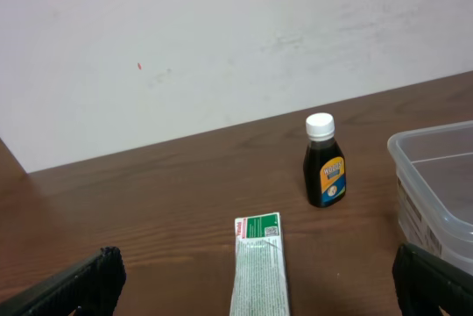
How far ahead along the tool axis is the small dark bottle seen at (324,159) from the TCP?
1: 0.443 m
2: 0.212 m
2: 0.212 m
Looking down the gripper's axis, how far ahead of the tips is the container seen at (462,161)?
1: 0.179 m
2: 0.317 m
1: 0.179 m
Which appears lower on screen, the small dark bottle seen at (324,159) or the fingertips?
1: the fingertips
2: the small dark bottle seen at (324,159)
1: the fingertips
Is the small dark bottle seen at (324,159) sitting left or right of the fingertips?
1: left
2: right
2: right
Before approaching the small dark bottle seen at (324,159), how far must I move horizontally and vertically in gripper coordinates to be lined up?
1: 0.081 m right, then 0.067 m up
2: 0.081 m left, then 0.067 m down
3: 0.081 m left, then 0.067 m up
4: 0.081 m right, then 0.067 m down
4: 0.081 m right, then 0.067 m down
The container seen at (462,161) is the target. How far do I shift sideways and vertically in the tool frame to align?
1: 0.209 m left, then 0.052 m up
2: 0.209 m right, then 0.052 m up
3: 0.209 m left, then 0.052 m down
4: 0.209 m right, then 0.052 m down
4: 0.209 m right, then 0.052 m down
